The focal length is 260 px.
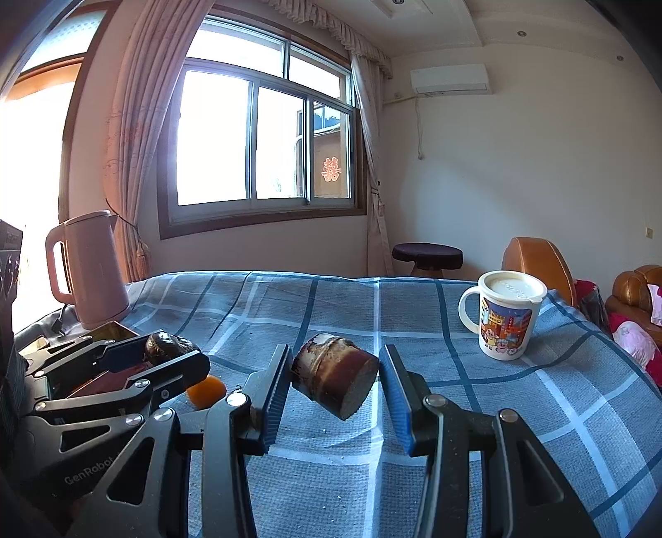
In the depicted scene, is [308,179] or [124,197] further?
[308,179]

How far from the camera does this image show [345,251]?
219.5 centimetres

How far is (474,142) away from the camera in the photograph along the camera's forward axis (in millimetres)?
1772

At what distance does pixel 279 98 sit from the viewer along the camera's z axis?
1445 mm

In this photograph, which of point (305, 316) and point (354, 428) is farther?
point (305, 316)

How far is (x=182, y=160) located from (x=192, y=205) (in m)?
0.269

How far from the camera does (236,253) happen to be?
139.0 cm

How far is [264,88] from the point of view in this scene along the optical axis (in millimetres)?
1315

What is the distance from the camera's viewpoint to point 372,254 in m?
2.432

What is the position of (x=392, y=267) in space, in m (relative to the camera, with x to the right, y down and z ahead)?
(0.575, -0.170, 2.446)

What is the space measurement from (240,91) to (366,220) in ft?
5.280

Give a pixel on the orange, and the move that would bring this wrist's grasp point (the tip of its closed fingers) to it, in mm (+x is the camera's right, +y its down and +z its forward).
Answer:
(205, 391), offset (-123, 64, 74)

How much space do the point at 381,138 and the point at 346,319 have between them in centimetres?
251.0

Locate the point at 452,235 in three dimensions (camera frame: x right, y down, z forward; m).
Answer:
(1.117, -0.465, 2.170)

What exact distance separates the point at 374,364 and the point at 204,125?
1.573m

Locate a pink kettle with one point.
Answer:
(89,274)

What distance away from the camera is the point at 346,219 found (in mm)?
2145

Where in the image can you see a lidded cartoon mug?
[504, 318]

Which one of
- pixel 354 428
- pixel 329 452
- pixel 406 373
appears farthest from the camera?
pixel 354 428

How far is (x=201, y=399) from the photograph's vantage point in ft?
0.658
